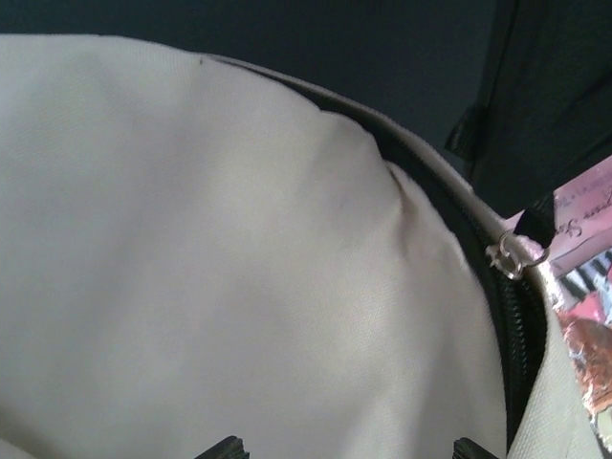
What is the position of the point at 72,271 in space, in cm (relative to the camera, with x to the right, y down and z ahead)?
(-9.3, 1.7, 17.7)

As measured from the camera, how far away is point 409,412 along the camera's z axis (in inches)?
5.70

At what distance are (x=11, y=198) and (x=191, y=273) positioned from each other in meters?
0.079

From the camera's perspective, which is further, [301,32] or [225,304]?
[301,32]

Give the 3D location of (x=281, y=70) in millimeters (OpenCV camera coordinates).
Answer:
(-12, -84, 222)

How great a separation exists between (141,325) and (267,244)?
59mm

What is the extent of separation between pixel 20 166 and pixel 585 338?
237 millimetres

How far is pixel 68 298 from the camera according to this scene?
175 millimetres

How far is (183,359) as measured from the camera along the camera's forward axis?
0.165 m

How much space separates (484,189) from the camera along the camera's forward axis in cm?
8.6

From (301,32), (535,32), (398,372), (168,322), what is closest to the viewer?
(535,32)

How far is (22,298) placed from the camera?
0.177 m

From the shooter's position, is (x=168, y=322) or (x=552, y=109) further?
(x=168, y=322)

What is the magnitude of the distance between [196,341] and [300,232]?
0.059 meters

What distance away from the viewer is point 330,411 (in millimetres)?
150

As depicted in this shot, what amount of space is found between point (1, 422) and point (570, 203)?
0.247m

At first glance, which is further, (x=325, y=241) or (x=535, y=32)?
(x=325, y=241)

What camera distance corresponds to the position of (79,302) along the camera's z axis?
0.174 m

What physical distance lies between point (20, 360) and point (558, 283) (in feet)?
0.714

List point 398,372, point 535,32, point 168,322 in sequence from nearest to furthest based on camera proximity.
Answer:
point 535,32, point 398,372, point 168,322

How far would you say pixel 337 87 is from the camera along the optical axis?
0.215 metres

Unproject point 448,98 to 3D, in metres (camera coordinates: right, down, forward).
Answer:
(0.072, -0.067, 0.206)

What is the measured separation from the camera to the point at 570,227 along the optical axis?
171mm
